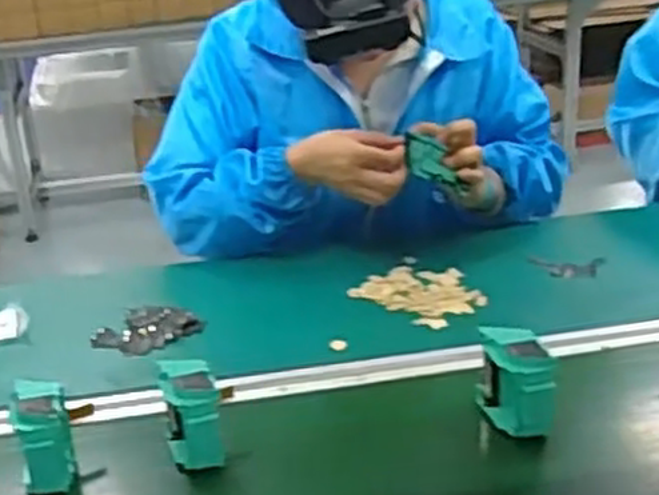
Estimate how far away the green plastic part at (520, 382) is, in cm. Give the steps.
Edge pixels: (515, 328), (515, 438)
True size ≈ 9.0 cm
Apparent size = 438 − 328 = 110 px
Focal length ≈ 930 px
Depth = focal length × true size ÷ apparent size = 930 × 9.0 ÷ 110 = 76.1 cm
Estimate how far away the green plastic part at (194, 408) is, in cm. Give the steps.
Edge pixels: (183, 359), (199, 470)
True size ≈ 9.2 cm
Apparent size = √((199 − 183)² + (470 − 359)²) = 112 px
Depth = focal length × true size ÷ apparent size = 930 × 9.2 ÷ 112 = 76.4 cm
